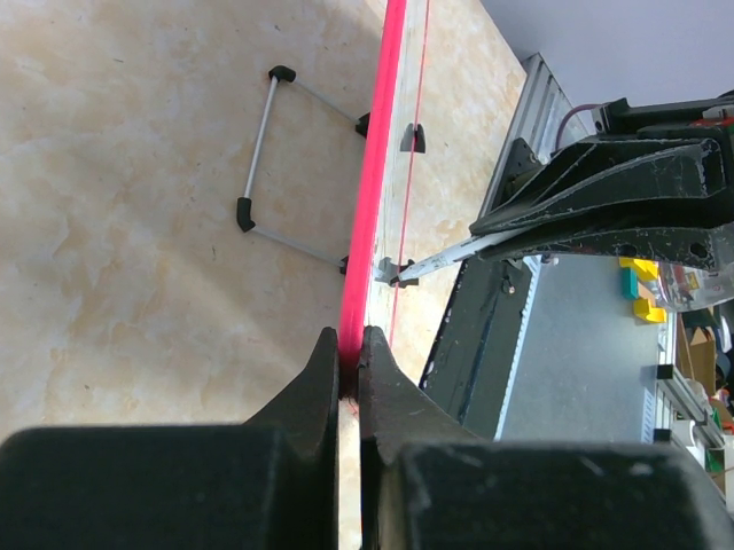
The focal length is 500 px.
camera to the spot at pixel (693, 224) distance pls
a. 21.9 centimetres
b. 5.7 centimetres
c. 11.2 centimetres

a. 21.9 centimetres

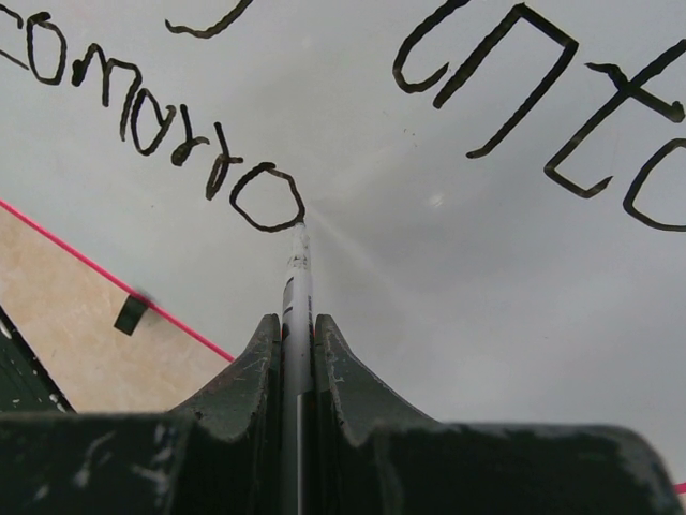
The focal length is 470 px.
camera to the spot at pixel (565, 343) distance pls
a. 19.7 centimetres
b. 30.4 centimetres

a. 19.7 centimetres

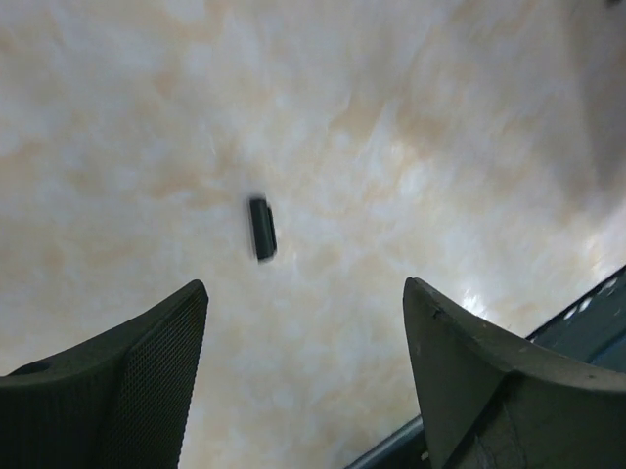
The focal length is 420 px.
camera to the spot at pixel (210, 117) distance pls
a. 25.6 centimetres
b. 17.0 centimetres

a. 25.6 centimetres

